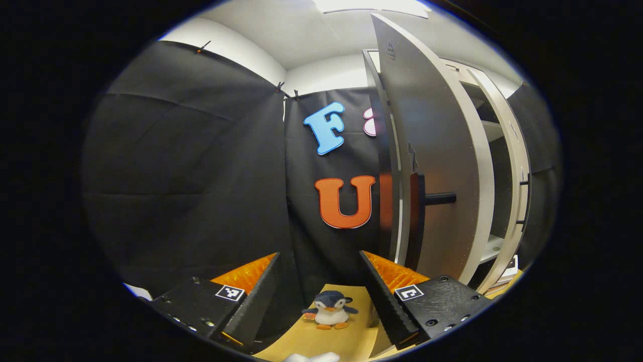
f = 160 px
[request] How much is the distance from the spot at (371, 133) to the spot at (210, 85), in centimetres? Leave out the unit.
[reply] 92.2
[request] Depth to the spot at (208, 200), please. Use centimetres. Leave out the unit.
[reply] 52.6
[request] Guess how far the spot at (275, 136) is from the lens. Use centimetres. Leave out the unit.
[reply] 90.1
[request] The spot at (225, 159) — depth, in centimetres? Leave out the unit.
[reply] 60.9
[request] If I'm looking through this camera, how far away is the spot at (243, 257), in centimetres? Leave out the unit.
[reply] 62.0
